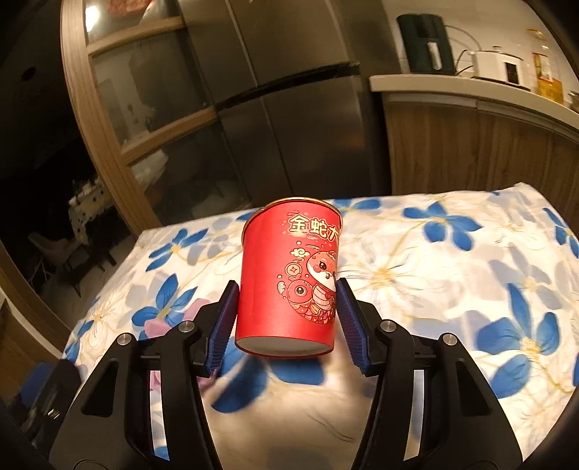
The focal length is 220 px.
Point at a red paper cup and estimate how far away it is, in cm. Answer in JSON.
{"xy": [290, 278], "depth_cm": 10.3}
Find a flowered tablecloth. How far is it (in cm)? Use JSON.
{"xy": [452, 271], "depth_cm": 14.3}
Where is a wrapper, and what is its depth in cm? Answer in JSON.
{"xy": [152, 329], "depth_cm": 14.7}
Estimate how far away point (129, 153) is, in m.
0.707
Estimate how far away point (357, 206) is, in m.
0.264
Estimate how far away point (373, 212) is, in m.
0.239
